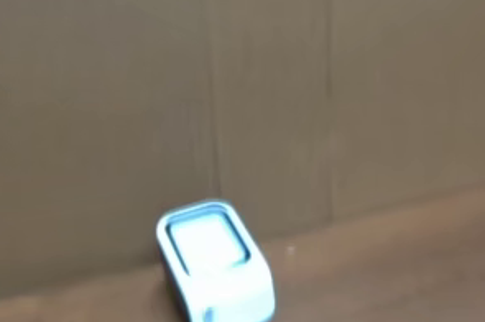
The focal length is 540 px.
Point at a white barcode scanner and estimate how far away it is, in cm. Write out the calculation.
Position in the image: (219, 273)
Endpoints: (175, 285), (259, 251)
Span in pixels = √((259 − 175)² + (285 − 251)²) = 91 px
Real span ≈ 9.1 cm
Depth = focal length × real span ÷ span in pixels = 540 × 9.1 ÷ 91 = 54.0 cm
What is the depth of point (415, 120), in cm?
68.7
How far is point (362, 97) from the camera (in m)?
0.651
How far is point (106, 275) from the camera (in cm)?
63.7
